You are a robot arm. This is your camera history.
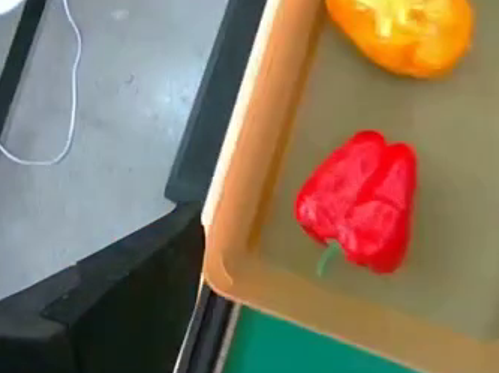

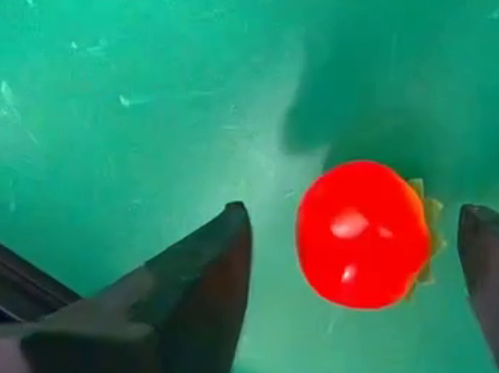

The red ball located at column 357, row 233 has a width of 2.8 cm.
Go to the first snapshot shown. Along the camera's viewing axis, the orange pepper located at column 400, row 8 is 26.2 cm out.
